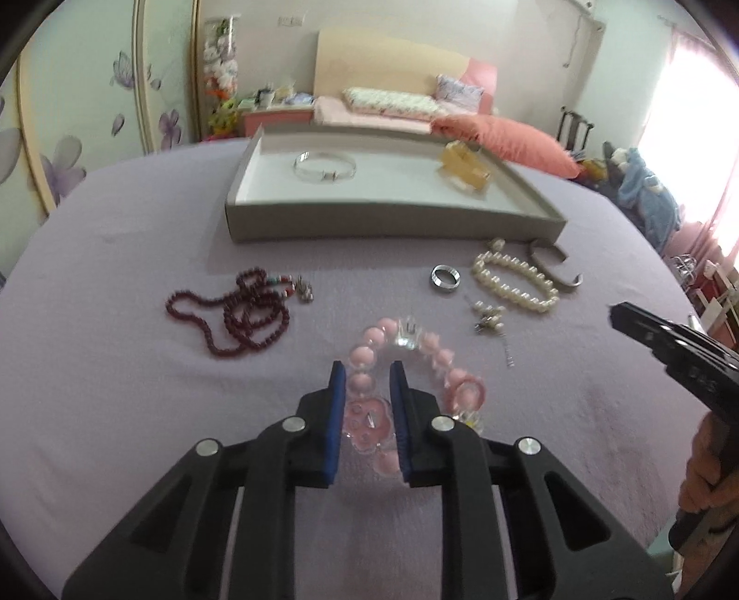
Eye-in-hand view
distance camera to the point at (252, 305): 16 cm
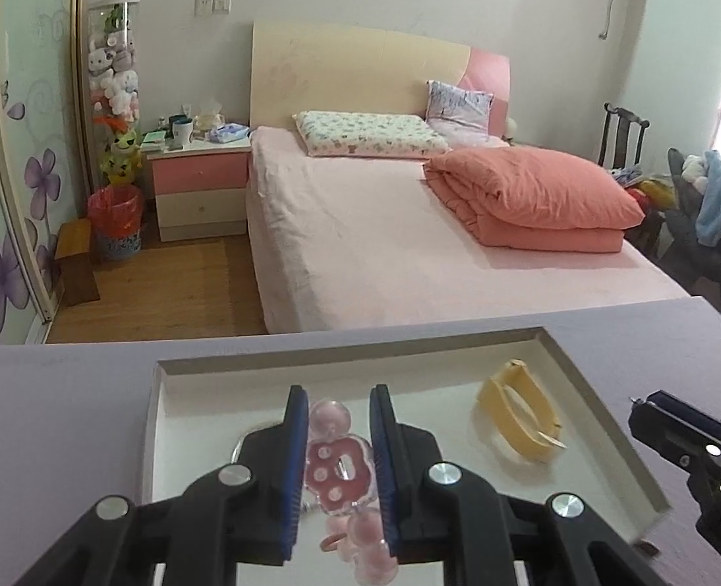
distance camera to the point at (654, 492): 21 cm
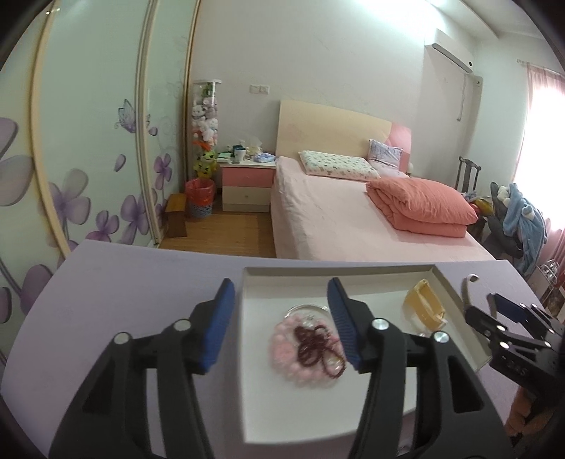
distance camera to the point at (230, 149): 193 cm
